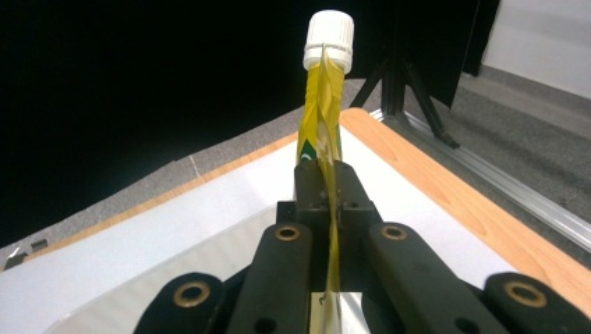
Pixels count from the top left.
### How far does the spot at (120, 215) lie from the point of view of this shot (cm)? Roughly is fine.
It's 43 cm away.

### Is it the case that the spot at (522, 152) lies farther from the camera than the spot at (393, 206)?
yes

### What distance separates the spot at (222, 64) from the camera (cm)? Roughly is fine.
Somewhere near 113 cm.

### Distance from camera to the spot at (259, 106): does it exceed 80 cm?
yes

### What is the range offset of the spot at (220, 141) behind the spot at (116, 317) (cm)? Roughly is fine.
Close to 111 cm.

